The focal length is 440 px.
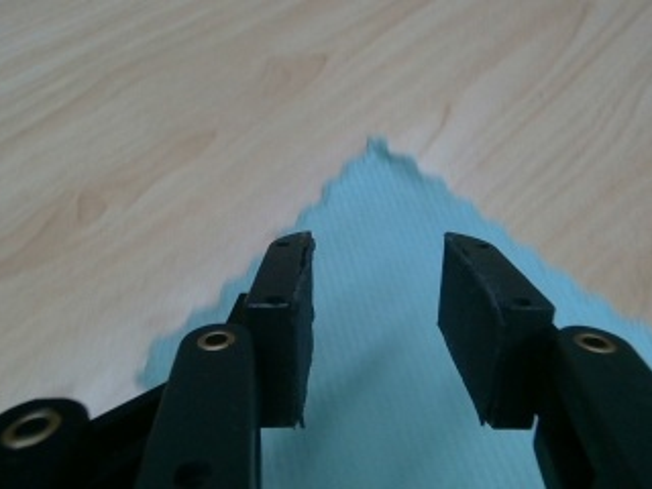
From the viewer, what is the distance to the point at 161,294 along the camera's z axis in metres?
0.155

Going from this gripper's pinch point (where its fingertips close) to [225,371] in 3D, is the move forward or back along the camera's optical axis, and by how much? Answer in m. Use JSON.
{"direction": "back", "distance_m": 0.049}

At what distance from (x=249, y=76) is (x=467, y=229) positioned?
0.402ft

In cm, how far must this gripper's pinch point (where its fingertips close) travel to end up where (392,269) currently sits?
4.6

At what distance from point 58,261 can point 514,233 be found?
0.552 feet

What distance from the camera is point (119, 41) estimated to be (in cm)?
22.1

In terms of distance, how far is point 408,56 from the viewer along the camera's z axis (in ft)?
0.697

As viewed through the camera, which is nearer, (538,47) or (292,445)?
(292,445)

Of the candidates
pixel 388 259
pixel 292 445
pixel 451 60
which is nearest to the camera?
pixel 292 445

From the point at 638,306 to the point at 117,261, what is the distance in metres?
0.184

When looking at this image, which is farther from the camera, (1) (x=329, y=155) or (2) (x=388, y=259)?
(1) (x=329, y=155)

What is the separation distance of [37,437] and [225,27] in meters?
0.217

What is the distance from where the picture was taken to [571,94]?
0.198 m

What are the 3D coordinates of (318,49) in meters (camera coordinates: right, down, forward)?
(-0.003, -0.095, 0.216)

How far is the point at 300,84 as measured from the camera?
0.204 m

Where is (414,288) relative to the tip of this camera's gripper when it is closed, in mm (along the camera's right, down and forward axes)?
(19, 8, 41)

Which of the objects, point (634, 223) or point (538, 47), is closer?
point (634, 223)

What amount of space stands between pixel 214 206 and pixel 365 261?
0.062 m

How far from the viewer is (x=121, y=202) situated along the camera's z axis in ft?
0.571

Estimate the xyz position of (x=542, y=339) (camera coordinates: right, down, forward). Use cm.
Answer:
(3.6, 1.6, 7.3)

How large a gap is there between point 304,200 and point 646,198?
0.441 feet

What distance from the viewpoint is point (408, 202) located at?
0.562 ft

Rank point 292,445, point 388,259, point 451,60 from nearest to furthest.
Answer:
1. point 292,445
2. point 388,259
3. point 451,60

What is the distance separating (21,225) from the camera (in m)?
0.170

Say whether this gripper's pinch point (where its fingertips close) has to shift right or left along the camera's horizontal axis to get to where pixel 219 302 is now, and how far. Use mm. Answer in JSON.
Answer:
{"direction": "left", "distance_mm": 49}

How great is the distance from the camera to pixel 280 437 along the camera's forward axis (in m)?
0.132

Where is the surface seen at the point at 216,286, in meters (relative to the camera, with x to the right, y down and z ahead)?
(-0.038, 0.015, 0.156)
